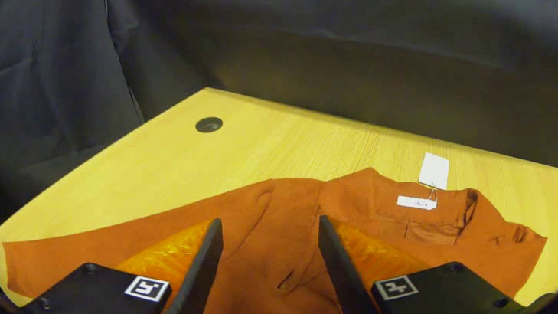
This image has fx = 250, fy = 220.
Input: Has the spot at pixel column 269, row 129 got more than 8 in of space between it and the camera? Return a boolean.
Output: true
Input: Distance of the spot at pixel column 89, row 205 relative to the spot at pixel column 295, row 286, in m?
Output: 0.320 m
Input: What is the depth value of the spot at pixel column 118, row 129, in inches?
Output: 24.6 in
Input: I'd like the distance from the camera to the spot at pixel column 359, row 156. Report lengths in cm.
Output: 38.4 cm
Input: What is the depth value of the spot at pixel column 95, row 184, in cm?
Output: 32.7 cm
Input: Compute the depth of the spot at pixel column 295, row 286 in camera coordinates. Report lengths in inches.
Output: 8.3 in
